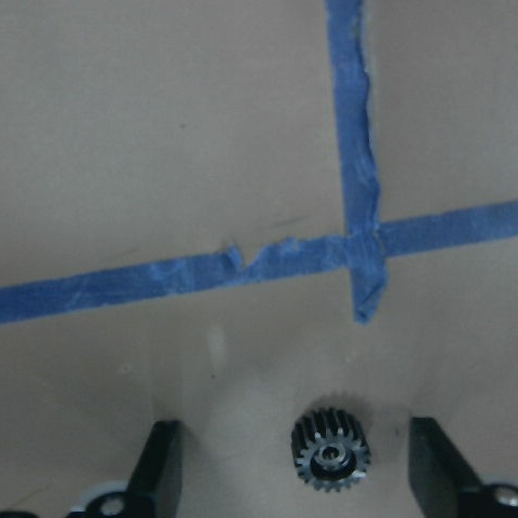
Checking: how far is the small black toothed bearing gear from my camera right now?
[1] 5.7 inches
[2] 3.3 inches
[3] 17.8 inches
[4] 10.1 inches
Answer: [1] 5.7 inches
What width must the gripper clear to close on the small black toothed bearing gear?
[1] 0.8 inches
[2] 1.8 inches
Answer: [1] 0.8 inches
